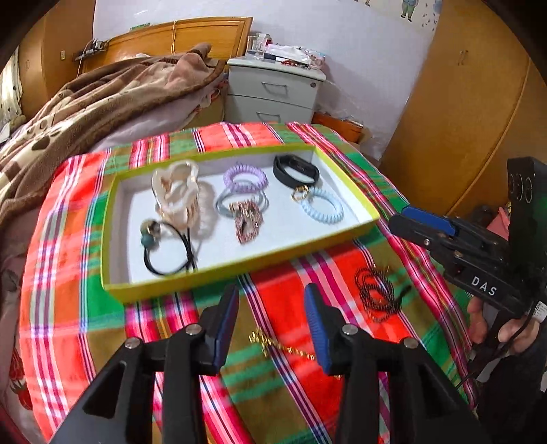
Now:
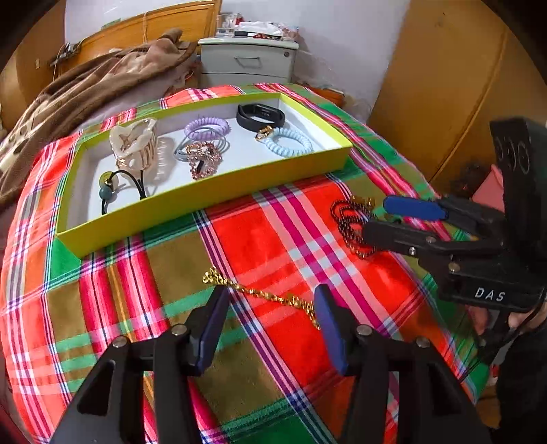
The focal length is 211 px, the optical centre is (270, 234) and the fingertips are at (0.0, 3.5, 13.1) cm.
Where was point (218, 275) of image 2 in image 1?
[263, 336]
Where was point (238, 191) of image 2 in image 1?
[279, 258]
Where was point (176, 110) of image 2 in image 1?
[215, 155]
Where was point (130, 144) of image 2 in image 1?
[172, 192]
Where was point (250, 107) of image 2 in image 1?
[286, 158]
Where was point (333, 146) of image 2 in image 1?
[363, 214]
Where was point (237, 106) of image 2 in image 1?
[274, 156]
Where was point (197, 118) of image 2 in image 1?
[235, 165]
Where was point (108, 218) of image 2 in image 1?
[161, 282]
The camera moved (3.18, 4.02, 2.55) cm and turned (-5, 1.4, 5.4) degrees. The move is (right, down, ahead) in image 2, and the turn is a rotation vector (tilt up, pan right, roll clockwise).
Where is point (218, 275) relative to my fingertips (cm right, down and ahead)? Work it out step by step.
Match in image 1: (263, 336)
Lens distortion: small
With the camera's turn undone = (263, 336) rotated by (5, -1.4, -5.4) degrees = (267, 315)
Parallax in x = 267 − 218 = 49 px
Pixels from centre = 267 − 270 = -3 px
Depth = (focal length × move right − pixels from centre × move ahead) / parallax = (211 × 3.18 − (-3) × 2.55) / 49 = (670.98 − (-7.65)) / 49 = 678.63 / 49 = 13.8 cm
Right of the camera ≈ -3.6 cm
Down from the camera ≈ 2.8 cm
From the fingertips = (right, down, depth) − fingertips = (-3.6, 2.8, 13.8) − (0.0, 3.5, 13.1) = (-3.6, -0.7, 0.7) cm
Between the fingers? maybe
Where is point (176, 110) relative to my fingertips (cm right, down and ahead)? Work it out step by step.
Match in image 1: (215, 155)
Lens distortion: too large to triangulate
Depth by eye ≈ 20.5 cm
Right of the camera ≈ -11.5 cm
Down from the camera ≈ -15.2 cm
From the fingertips = (right, down, depth) − fingertips = (-11.5, -15.2, 20.5) − (0.0, 3.5, 13.1) = (-11.5, -18.7, 7.4) cm
Between the fingers? no
